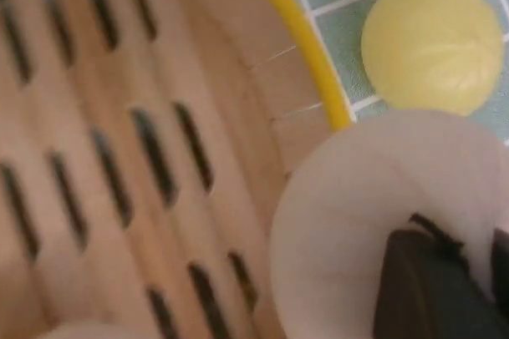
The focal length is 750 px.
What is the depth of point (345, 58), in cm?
30.1
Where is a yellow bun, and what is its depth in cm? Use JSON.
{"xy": [433, 53], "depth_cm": 26.4}
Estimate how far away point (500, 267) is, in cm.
10.1
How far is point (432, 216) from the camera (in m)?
0.111
